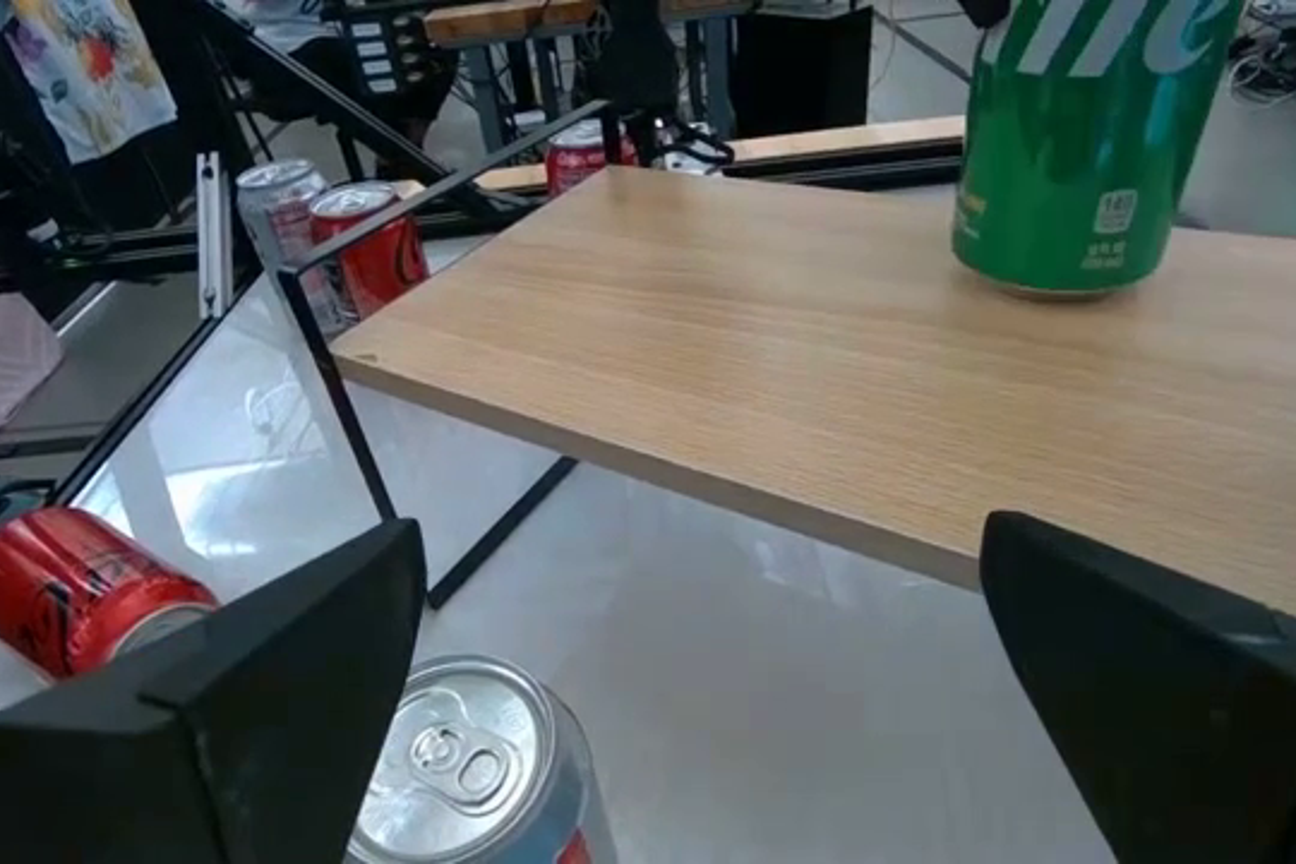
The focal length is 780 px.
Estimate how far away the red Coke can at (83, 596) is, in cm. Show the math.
True size: about 6.2 cm
Edges: (40, 665), (123, 536)
Size in pixels = sqrt((123 - 40)^2 + (665 - 536)^2) = 153 px
Depth = focal length * true size / size in pixels = 780 * 6.2 / 153 = 31.6 cm
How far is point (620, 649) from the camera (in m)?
0.35
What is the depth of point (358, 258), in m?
0.50
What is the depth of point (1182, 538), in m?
0.17
